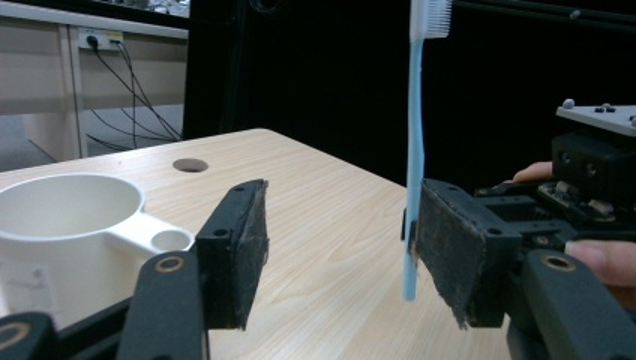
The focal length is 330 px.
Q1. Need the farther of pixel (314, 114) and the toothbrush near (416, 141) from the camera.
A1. Pixel (314, 114).

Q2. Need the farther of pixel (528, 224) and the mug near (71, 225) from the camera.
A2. The mug near (71, 225).

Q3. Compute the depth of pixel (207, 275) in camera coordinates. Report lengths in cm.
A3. ~7.5 centimetres.

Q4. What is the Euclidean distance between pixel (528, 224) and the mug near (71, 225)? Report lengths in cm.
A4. ~29.2 centimetres.

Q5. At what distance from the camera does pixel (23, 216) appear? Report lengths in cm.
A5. ~19.6 centimetres.

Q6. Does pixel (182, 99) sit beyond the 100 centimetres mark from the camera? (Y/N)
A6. Y.

